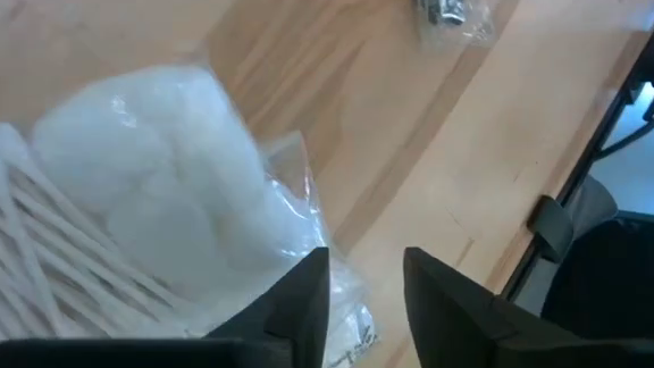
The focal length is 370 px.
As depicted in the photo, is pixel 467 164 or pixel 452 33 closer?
pixel 452 33

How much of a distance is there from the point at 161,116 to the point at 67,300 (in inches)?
2.00

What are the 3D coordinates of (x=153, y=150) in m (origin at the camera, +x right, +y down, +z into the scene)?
(-0.043, -0.008, 0.092)

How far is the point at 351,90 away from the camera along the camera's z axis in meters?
0.15

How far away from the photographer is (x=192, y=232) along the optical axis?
3.81 inches

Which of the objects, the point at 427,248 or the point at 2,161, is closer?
the point at 2,161

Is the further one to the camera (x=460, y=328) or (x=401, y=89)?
(x=401, y=89)

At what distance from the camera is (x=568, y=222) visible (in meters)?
0.25

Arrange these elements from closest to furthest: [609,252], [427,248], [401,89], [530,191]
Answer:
[401,89]
[427,248]
[530,191]
[609,252]

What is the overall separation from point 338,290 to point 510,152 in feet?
0.47

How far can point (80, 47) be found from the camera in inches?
4.07

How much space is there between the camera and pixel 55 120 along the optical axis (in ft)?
0.29

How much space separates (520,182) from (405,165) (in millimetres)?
99

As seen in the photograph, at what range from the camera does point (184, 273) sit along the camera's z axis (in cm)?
9.8

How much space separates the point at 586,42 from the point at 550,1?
0.05 meters

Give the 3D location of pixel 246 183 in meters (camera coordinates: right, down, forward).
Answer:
(-0.023, 0.000, 0.105)

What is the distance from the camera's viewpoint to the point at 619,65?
0.26m

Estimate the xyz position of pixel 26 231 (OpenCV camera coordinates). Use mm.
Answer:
(-71, 11, 88)

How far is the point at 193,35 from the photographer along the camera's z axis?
0.12 meters

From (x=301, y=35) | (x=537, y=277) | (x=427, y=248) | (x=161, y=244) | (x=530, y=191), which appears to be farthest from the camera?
(x=537, y=277)

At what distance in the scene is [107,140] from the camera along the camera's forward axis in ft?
0.29

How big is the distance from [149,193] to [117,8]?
0.184 ft

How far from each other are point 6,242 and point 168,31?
71mm
